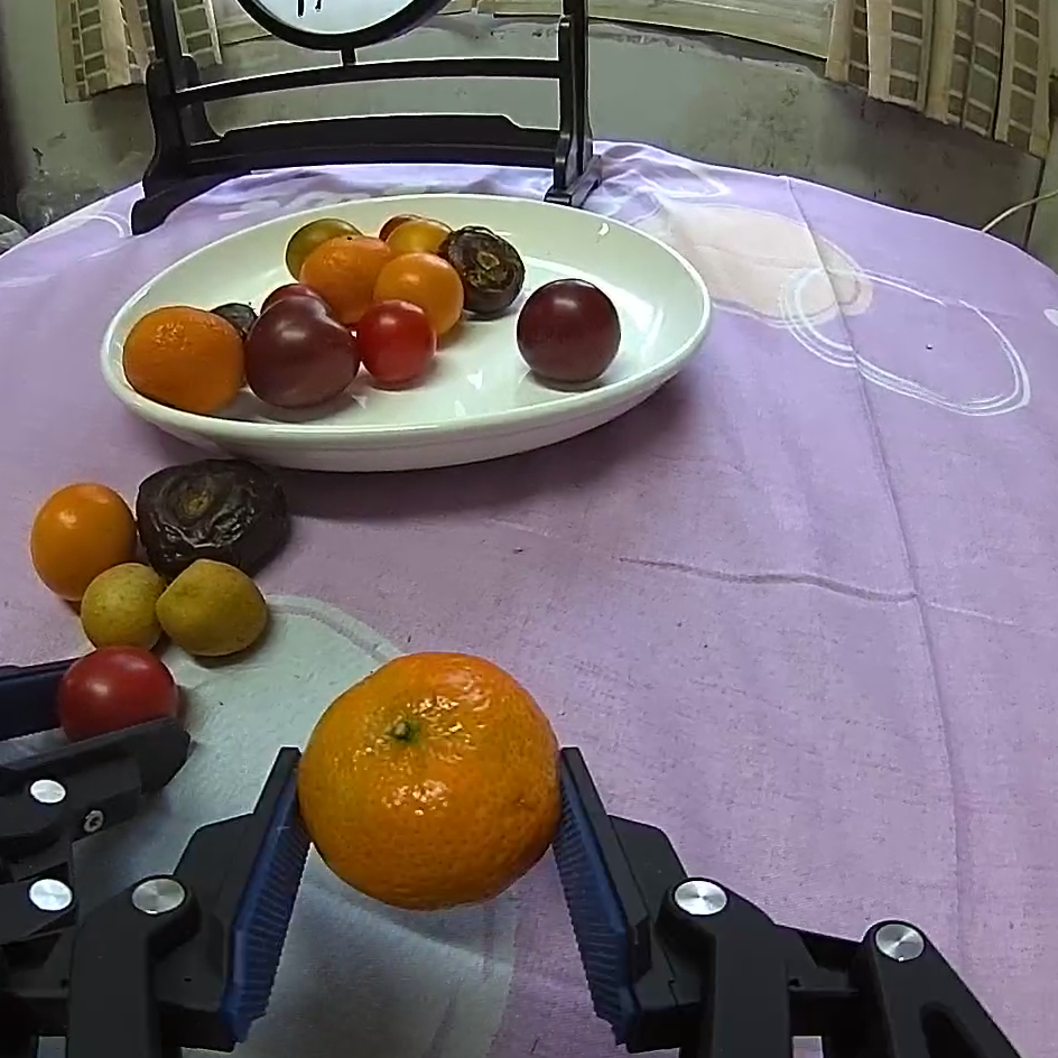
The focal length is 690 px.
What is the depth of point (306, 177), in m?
0.49
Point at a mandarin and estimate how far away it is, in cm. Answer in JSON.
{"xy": [428, 780], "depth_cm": 9.5}
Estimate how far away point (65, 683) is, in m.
0.15
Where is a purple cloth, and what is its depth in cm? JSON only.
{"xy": [876, 613], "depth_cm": 17.4}
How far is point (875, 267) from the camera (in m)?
0.33
